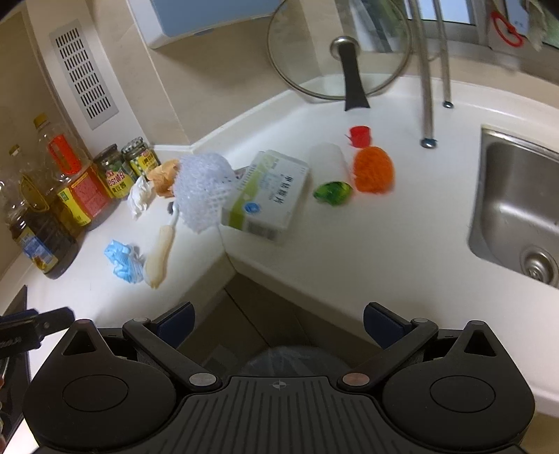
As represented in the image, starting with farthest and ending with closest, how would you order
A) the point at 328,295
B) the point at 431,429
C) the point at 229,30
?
the point at 229,30
the point at 328,295
the point at 431,429

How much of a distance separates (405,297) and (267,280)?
139mm

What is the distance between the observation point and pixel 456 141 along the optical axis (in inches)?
13.50

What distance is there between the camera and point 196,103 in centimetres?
41.9

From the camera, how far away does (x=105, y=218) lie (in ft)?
1.598

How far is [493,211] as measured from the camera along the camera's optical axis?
25.9 cm

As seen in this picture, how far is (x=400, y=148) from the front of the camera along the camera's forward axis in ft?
1.183

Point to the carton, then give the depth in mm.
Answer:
[268, 195], 289 mm

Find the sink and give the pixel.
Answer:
[521,209]

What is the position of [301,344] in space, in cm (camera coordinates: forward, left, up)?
(44.7, -4.3, -18.3)

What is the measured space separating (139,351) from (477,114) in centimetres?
66.3

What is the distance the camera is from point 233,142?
496 mm

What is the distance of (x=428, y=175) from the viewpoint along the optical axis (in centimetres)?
30.1

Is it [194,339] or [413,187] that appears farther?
[194,339]

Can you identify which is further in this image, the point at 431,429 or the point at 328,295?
the point at 328,295

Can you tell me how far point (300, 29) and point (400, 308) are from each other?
2.306ft

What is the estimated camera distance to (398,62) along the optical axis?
18.78 inches

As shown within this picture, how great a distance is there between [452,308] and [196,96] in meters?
0.499

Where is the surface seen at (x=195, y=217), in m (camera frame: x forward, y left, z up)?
(0.345, 0.111, 0.035)
